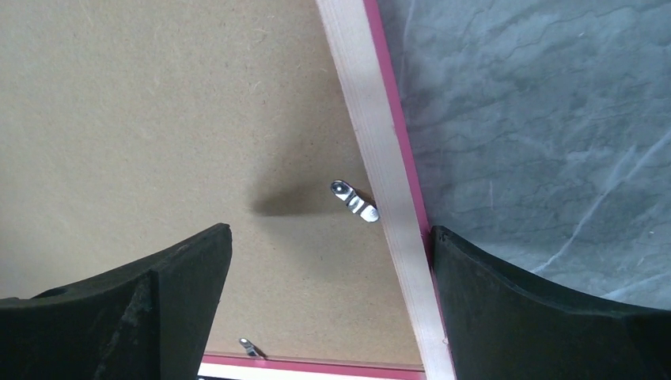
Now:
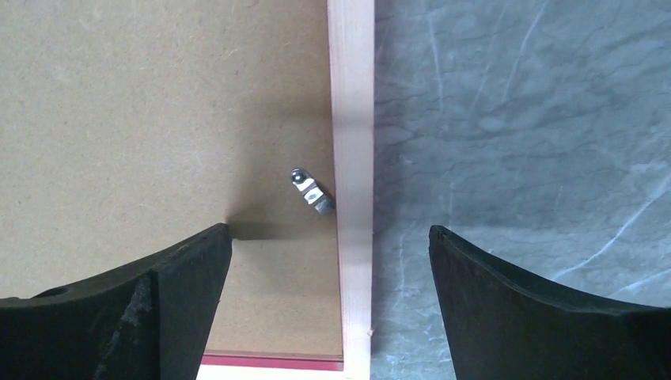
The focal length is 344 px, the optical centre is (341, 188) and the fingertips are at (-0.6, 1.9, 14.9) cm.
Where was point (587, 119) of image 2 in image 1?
[497, 107]
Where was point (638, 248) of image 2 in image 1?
[607, 249]
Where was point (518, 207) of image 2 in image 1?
[450, 204]
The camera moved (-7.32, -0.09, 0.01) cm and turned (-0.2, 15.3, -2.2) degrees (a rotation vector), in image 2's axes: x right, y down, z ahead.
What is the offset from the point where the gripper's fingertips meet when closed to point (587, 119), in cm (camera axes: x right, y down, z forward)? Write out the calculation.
In image 1: (497, 107)
Lens distortion: small
With the camera's turn undone = (497, 107) rotated by (0.2, -15.3, 2.2) degrees = (399, 116)
Disparity in x = 399 − 587 = -188 px
Pixels from centre = 399 − 341 = 58 px
Depth = (focal length × move right − pixels from centre × move ahead) / disparity = (344 × (-7.32) − 58 × 0.01) / (-188) = (-2518.08 − 0.58) / (-188) = -2518.66 / (-188) = 13.4 cm
Right of the camera = (x − centre x) × depth / focal length = (587 − 341) × 13.4 / 344 = 9.6 cm
Down from the camera = (y − centre y) × depth / focal length = (119 − 188) × 13.4 / 344 = -2.7 cm
From the fingertips = (right, down, depth) − fingertips = (9.6, -2.7, 13.4) − (-0.6, 1.9, 14.9) = (10.2, -4.6, -1.5) cm
Is that point where the fingertips would close? no
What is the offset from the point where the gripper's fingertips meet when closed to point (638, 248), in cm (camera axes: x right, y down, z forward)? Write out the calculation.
In image 1: (607, 249)
Lens distortion: small
With the camera's turn undone = (607, 249) rotated by (0.2, -15.3, 2.2) degrees = (481, 246)
Disparity in x = 481 − 638 = -157 px
Pixels from centre = 481 − 341 = 140 px
Depth = (focal length × move right − pixels from centre × move ahead) / disparity = (344 × (-7.32) − 140 × 0.01) / (-157) = (-2518.08 − 1.4) / (-157) = -2519.48 / (-157) = 16.0 cm
Right of the camera ≈ 14.0 cm
Down from the camera ≈ 2.8 cm
From the fingertips = (right, down, depth) − fingertips = (14.0, 2.8, 16.0) − (-0.6, 1.9, 14.9) = (14.6, 0.9, 1.1) cm
Is that point where the fingertips would close? no
